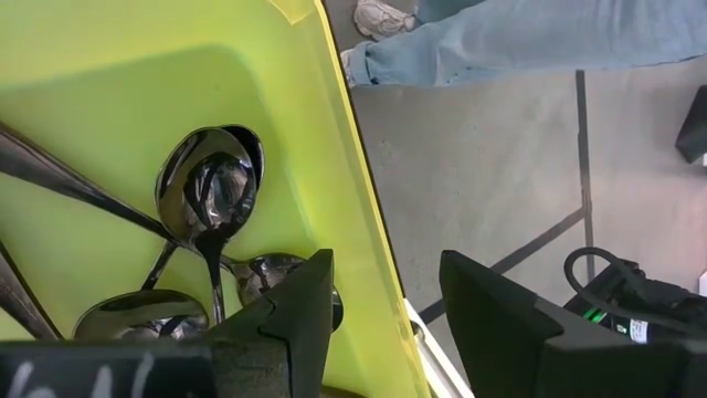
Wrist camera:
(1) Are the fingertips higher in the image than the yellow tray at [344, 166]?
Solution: no
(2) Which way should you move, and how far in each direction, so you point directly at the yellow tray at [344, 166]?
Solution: 15mm to the left, 22mm up
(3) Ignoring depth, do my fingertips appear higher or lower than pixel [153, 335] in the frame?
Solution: higher
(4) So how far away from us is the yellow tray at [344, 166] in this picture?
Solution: 135mm
